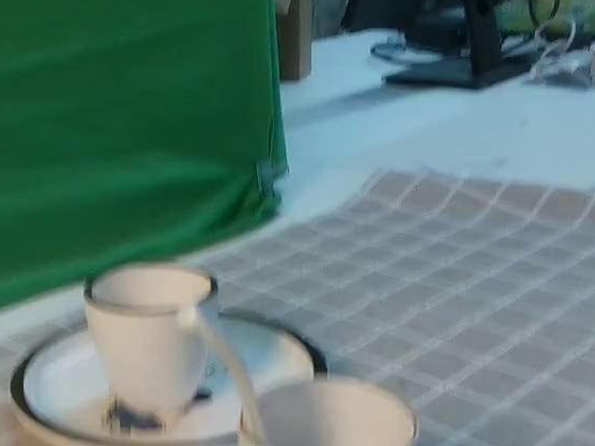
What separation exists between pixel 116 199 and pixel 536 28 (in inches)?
52.20

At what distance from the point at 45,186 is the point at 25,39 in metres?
0.111

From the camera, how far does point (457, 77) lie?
1588 mm

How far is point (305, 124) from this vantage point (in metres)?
1.319

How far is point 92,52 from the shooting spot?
758mm

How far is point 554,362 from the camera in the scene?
644 mm

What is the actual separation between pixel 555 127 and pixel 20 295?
31.17 inches

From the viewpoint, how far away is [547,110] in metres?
1.377

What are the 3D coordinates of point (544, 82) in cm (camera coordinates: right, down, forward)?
(38.1, -21.6, 155.3)

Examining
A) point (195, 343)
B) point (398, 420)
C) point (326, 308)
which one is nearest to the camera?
point (398, 420)

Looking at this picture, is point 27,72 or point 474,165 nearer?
point 27,72

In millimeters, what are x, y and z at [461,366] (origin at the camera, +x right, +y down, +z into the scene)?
(108, 94, 637)

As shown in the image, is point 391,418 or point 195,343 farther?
point 195,343

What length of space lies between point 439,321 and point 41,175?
0.321 m

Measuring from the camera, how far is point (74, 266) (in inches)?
30.46

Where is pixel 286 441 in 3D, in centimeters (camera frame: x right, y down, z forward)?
(-0.5, 9.3, 40.6)

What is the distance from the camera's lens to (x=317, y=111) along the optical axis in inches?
54.83

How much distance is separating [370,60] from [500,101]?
0.416m

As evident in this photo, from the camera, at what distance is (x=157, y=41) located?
0.806m

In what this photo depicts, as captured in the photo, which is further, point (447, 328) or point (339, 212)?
point (339, 212)

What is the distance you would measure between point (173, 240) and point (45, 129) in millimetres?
160

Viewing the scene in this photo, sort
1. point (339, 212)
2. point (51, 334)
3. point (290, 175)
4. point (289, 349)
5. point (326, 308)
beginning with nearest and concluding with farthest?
point (289, 349) < point (51, 334) < point (326, 308) < point (339, 212) < point (290, 175)

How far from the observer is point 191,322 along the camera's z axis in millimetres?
521
